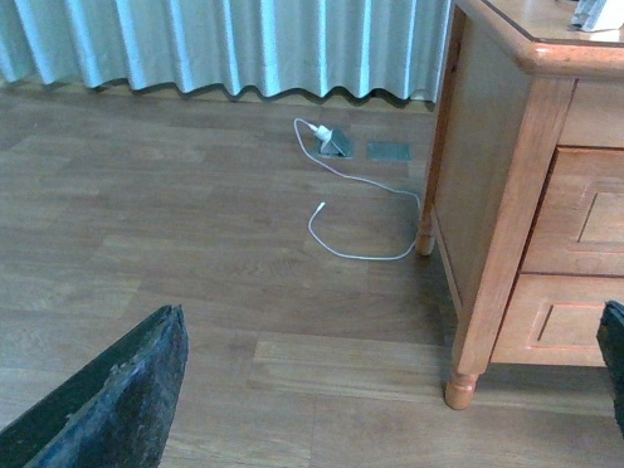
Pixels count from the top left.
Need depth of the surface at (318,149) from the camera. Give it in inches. 55.4 in from the camera.
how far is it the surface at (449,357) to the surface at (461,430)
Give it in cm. About 13.2 cm, straight-line.
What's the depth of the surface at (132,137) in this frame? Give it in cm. Roughly 144.8 cm from the viewpoint.
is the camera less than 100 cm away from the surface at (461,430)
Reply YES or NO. YES
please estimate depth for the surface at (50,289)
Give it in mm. Its depth is about 925 mm.
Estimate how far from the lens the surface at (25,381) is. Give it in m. Roughly 0.761 m.
